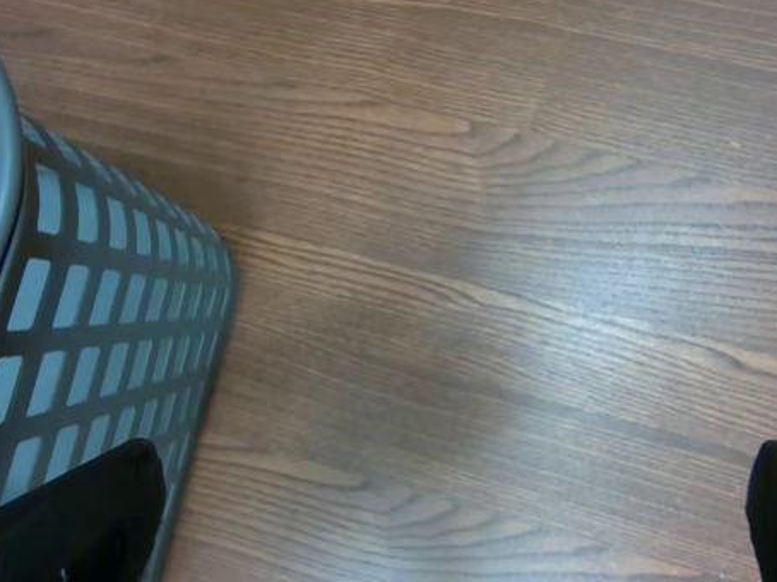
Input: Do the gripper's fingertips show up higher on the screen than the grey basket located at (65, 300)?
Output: no
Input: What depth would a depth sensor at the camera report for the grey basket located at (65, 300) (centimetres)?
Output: 22.0
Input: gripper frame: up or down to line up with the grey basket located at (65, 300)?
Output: down
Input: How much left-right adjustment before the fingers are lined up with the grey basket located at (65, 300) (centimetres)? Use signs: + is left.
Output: +15.2
